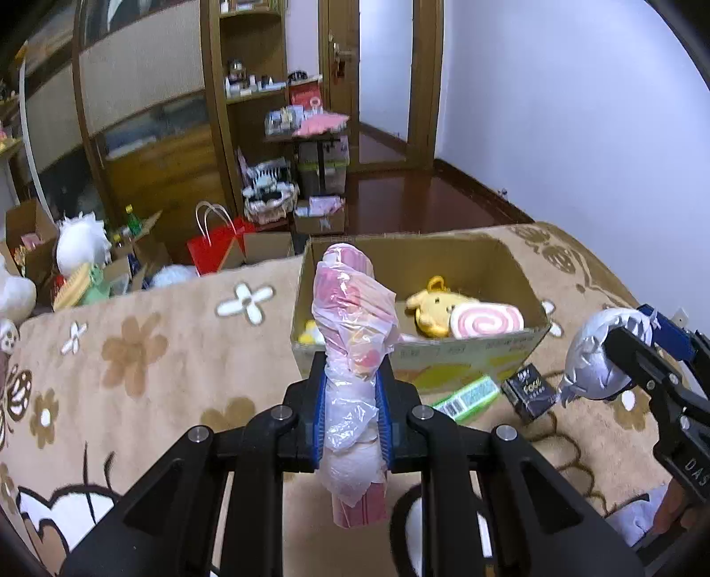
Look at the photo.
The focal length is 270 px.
Question: Which is at a greater distance from the camera, the surface at column 499, row 98 or the surface at column 372, row 159?
[a] the surface at column 499, row 98
[b] the surface at column 372, row 159
Answer: [b] the surface at column 372, row 159

Question: Am I right that the surface at column 161, row 203 is closer to the camera than the surface at column 251, row 402, or not?
[a] No
[b] Yes
Answer: [a] No

Question: Work out how far the surface at column 474, row 87 is from the camera's viewpoint.
[a] 1.35 m
[b] 2.61 m
[c] 5.05 m
Answer: [a] 1.35 m

Question: Work out how far the surface at column 202, row 118 is from the camera's viewpoint.
[a] 0.94 m
[b] 0.57 m
[c] 0.35 m
Answer: [a] 0.94 m

Question: From the camera, how far is the surface at column 253, row 159?
[a] 1.29 m
[b] 0.41 m
[c] 0.72 m
[d] 0.23 m
Answer: [a] 1.29 m

Question: The surface at column 161, row 203 is how far from the surface at column 253, row 159?
[a] 0.87 m
[b] 1.38 m
[c] 0.55 m
[d] 2.18 m
Answer: [c] 0.55 m

